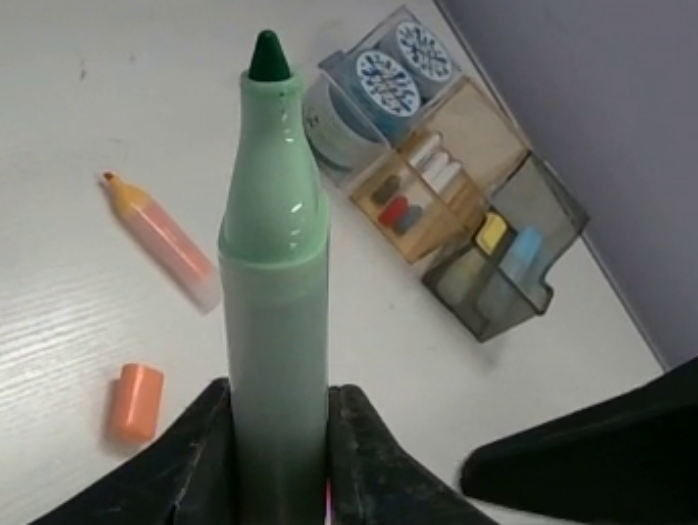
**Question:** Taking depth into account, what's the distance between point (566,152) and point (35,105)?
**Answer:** Around 57.2 cm, point to point.

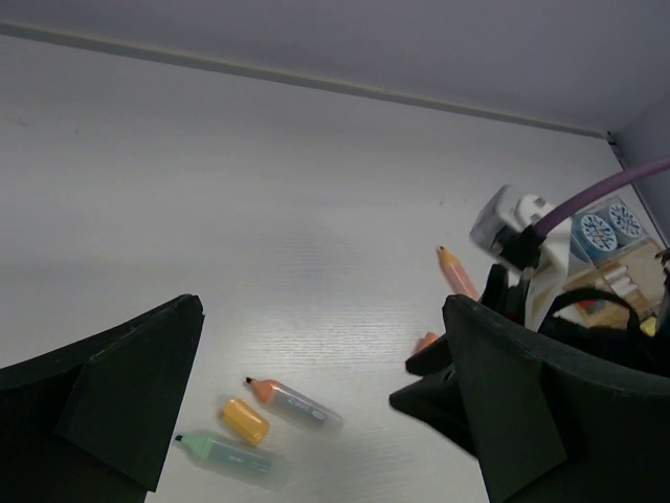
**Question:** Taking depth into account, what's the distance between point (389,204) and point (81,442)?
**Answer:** Around 49.8 cm, point to point.

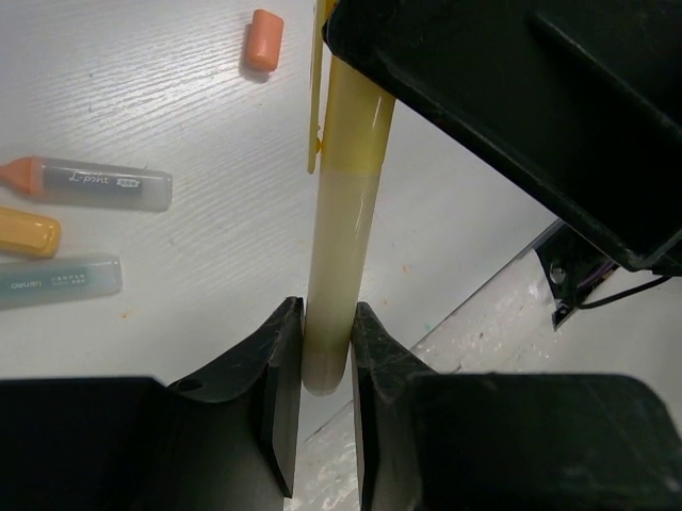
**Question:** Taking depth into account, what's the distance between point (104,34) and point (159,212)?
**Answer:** Around 11.8 cm, point to point.

